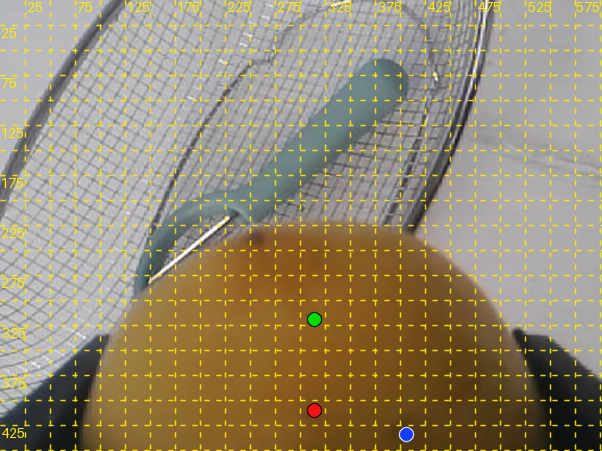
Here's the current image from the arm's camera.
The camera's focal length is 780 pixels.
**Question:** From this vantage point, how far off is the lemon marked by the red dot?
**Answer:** about 8.4 centimeters

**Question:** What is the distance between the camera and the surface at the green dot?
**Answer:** about 8.9 centimeters

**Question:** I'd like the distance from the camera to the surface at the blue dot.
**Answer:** about 8.4 centimeters

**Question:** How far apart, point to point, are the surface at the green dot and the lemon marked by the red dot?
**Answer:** about 1.0 centimeters

